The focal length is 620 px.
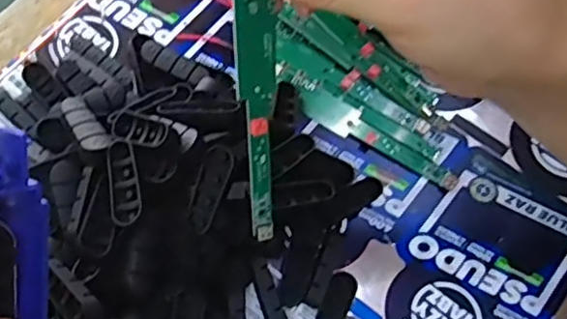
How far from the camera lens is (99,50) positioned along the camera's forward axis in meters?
0.404

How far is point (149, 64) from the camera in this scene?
0.396 metres

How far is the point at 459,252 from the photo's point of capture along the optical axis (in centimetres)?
39.3

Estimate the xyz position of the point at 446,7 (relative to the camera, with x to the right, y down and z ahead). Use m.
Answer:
(0.057, -0.054, 0.240)

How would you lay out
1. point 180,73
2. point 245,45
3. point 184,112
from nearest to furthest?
point 245,45, point 184,112, point 180,73

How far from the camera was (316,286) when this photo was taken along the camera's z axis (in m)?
0.358

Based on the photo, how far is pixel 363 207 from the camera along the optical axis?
1.293 ft

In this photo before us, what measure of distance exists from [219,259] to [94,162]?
0.087 meters

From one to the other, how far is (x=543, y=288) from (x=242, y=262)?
184 mm

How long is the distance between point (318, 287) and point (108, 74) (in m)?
0.187

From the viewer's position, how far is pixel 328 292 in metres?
0.360

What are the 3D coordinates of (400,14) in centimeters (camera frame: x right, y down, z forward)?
(4.2, -5.3, 24.5)

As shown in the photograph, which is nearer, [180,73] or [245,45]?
[245,45]

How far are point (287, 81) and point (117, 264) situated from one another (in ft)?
0.575

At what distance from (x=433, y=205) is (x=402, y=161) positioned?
34 mm

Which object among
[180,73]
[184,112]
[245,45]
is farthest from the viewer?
[180,73]

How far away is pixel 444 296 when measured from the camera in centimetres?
37.8

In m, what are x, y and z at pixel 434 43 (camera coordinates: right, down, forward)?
(0.055, -0.043, 0.246)

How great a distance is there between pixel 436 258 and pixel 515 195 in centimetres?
6.9

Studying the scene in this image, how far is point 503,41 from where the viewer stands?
9.60 inches

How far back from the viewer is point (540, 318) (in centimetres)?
38.0

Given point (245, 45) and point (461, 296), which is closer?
point (245, 45)
